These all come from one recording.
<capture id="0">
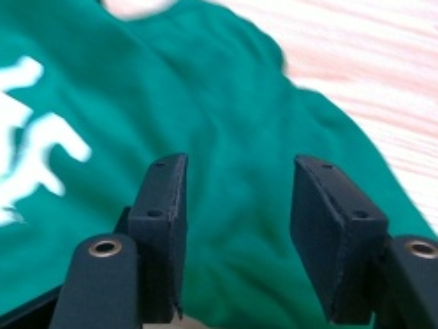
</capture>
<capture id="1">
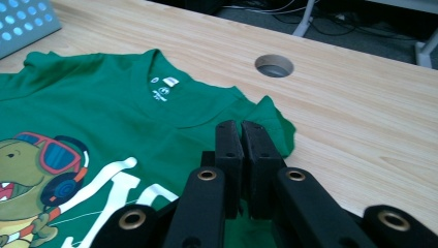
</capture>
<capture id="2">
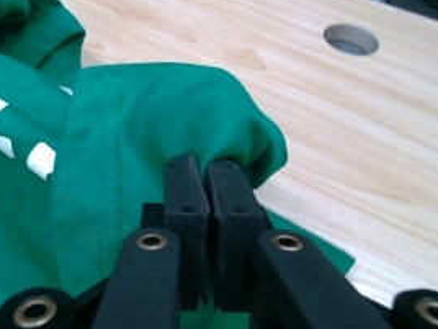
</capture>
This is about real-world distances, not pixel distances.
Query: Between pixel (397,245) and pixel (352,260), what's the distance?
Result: From pixel (397,245) to pixel (352,260) it is 3.4 cm.
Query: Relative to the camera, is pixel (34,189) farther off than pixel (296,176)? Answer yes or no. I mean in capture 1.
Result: yes
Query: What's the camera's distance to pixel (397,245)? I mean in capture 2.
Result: The estimated depth of pixel (397,245) from the camera is 21.9 cm.
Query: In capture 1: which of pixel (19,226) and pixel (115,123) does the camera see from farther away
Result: Depth comparison of pixel (19,226) and pixel (115,123): the farther is pixel (115,123).
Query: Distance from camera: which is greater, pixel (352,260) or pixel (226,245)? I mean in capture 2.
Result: Looking at pixel (352,260) and pixel (226,245), the one further back is pixel (352,260).
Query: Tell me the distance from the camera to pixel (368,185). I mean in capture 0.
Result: Looking through the camera, pixel (368,185) is about 14.8 cm away.
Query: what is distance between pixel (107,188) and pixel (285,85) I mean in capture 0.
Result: The distance separating pixel (107,188) and pixel (285,85) is roughly 9.6 cm.
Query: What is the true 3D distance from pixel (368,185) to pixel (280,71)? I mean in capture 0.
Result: The 3D distance between pixel (368,185) and pixel (280,71) comes to 7.4 cm.
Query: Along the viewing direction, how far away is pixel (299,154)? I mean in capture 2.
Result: The range from the camera to pixel (299,154) is 25.1 cm.
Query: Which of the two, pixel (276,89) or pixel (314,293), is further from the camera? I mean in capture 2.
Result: Seen from the camera, of pixel (276,89) and pixel (314,293) the further one is pixel (276,89).
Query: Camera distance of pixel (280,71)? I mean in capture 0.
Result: Looking through the camera, pixel (280,71) is about 19.1 cm away.
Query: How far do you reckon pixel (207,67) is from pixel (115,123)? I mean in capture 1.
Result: The segment joining pixel (207,67) and pixel (115,123) has a length of 12.9 cm.
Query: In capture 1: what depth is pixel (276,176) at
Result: In camera coordinates, pixel (276,176) has a depth of 7.3 cm.
